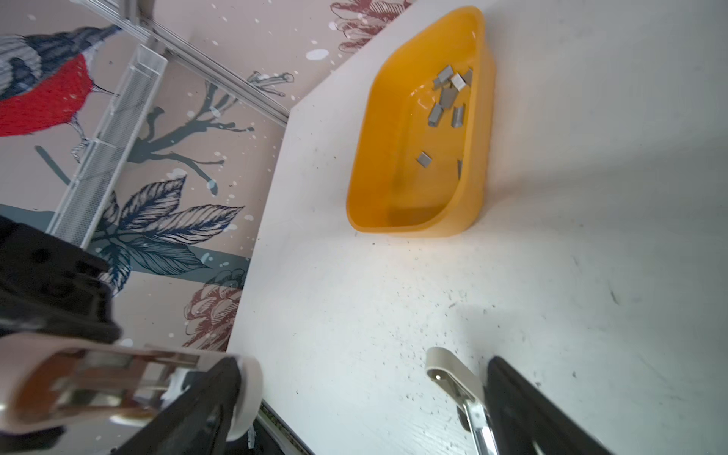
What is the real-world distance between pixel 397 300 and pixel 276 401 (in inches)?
11.70

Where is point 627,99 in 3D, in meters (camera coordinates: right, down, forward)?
(0.212, -0.094, 0.205)

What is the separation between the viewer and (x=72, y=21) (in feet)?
1.84

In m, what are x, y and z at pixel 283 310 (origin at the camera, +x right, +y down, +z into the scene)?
(-0.157, 0.161, 0.503)

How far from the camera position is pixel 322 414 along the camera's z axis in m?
0.35

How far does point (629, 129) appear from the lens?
0.650 feet

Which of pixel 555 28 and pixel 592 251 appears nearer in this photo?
pixel 592 251

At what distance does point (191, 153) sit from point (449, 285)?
29.37 inches

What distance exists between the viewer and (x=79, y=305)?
0.12 meters

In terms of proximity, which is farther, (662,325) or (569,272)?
(569,272)

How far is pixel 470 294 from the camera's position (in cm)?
25.1

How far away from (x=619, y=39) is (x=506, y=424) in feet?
1.01

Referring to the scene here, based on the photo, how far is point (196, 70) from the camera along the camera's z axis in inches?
28.06

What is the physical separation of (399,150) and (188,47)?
0.69m

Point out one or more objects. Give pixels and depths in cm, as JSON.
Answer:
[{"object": "staples", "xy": [446, 97], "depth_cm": 33.7}, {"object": "tray", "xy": [378, 157], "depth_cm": 36.6}]

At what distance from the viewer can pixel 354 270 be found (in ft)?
1.26

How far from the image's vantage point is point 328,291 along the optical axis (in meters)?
0.41

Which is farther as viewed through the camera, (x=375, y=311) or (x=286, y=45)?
(x=286, y=45)
